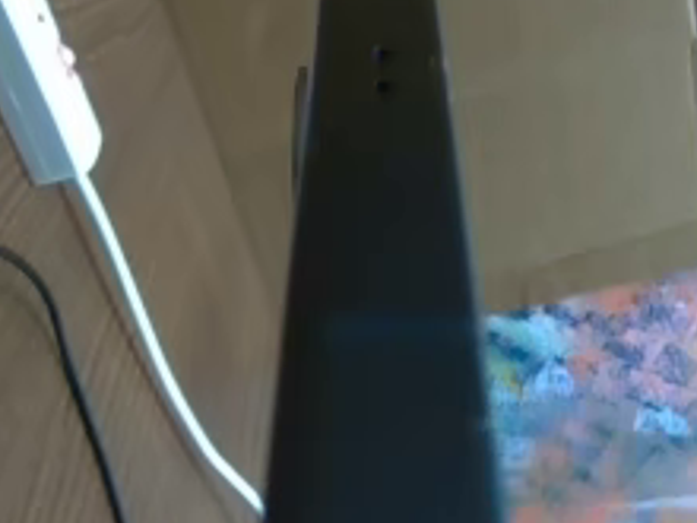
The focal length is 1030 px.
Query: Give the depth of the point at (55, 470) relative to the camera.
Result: 454 mm from the camera.
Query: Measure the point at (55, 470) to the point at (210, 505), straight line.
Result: Straight line: 216 mm.
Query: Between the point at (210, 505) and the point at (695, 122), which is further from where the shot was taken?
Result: Looks like the point at (695, 122).
